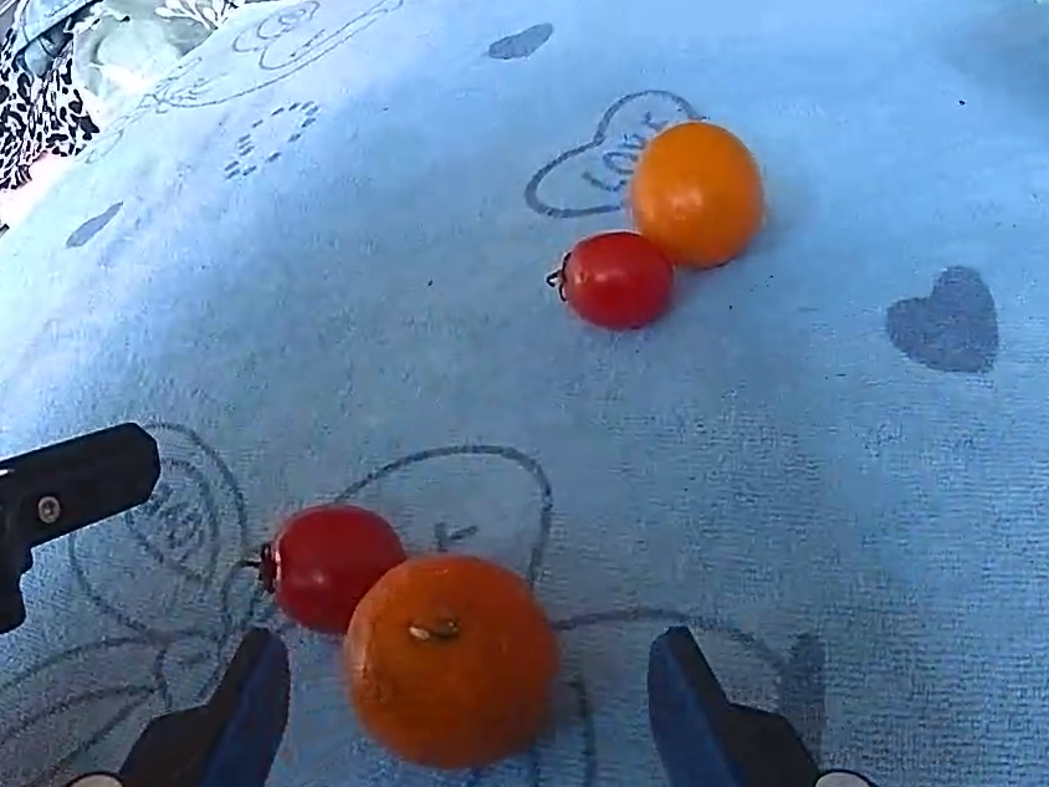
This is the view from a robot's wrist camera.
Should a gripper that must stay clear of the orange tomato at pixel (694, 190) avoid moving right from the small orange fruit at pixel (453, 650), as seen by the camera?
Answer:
Yes
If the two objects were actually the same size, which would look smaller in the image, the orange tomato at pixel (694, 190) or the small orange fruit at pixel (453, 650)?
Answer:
The orange tomato
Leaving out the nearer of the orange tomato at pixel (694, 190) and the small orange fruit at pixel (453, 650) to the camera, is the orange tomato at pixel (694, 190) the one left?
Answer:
Yes
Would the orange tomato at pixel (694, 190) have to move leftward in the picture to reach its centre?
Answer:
Yes
